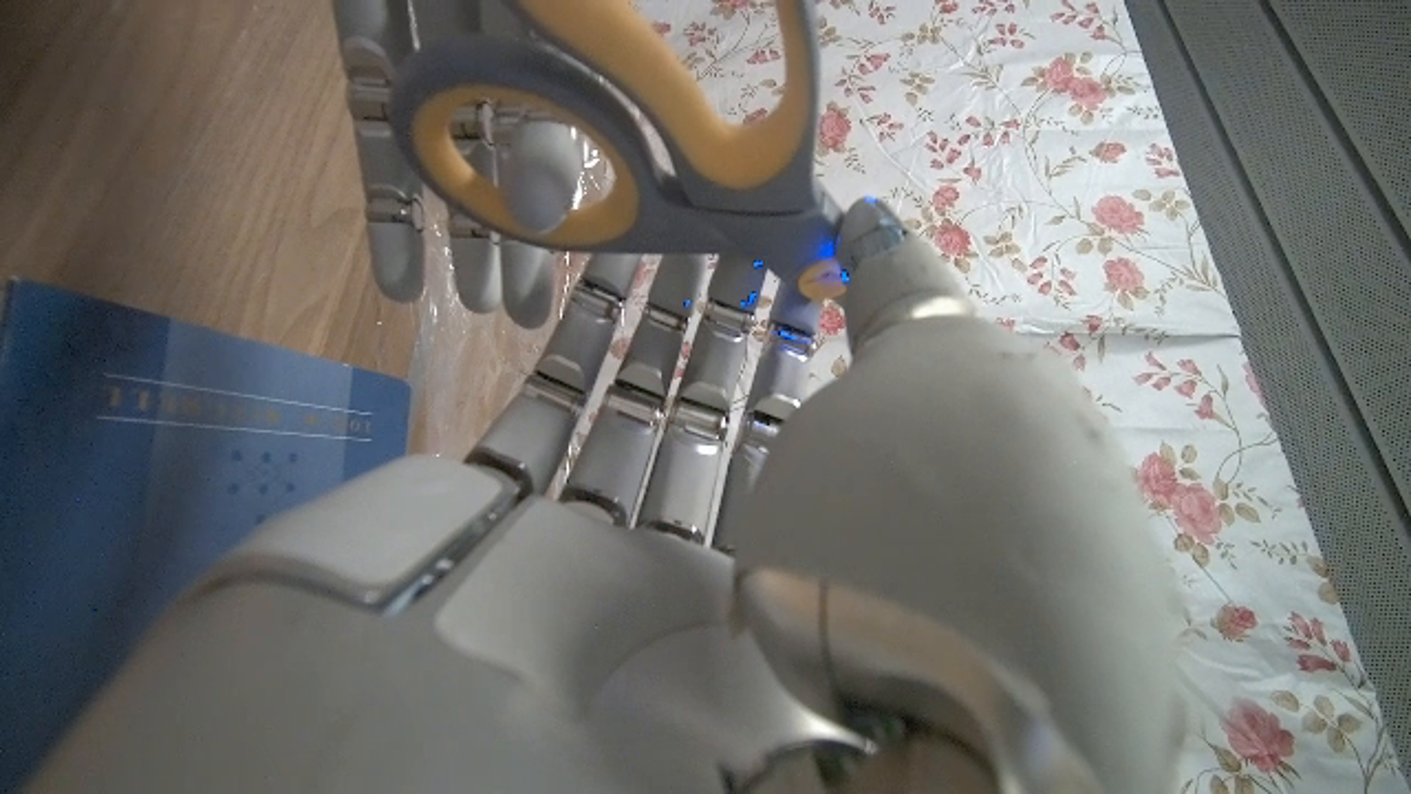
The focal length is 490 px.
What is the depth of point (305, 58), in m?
0.26
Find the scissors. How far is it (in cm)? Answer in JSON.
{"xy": [737, 201], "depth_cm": 10.4}
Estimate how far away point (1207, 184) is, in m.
1.34
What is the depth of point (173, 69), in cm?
19.8
